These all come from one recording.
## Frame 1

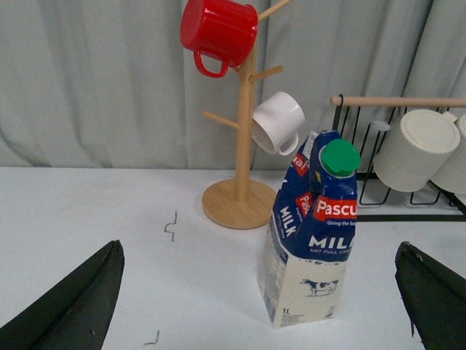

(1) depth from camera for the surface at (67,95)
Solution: about 53.8cm
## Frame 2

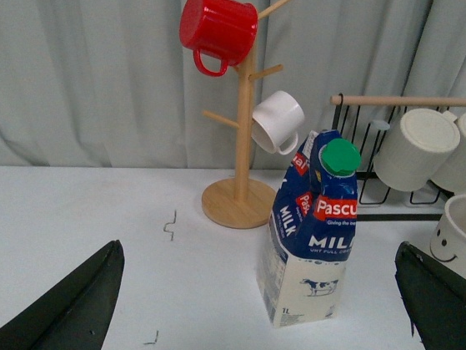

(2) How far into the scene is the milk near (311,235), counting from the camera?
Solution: about 28.8cm
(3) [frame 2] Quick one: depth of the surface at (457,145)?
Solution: about 43.0cm
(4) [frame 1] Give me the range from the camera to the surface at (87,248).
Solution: about 46.4cm
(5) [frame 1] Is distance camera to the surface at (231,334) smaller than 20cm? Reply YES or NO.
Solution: NO
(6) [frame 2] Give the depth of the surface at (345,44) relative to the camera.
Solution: about 50.9cm
